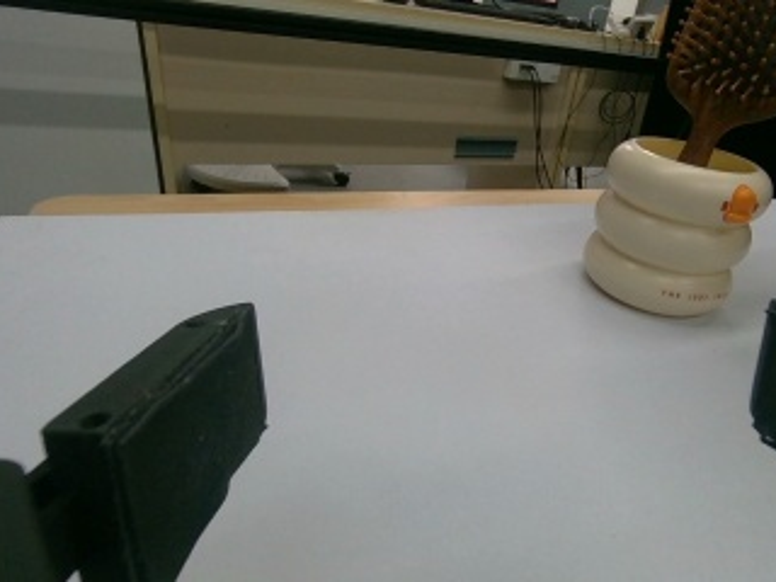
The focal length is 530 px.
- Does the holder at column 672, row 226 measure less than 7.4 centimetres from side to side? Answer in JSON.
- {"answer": false}
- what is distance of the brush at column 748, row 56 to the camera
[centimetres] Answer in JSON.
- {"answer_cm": 31.7}
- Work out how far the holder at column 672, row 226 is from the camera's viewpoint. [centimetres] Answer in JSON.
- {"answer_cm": 32.0}
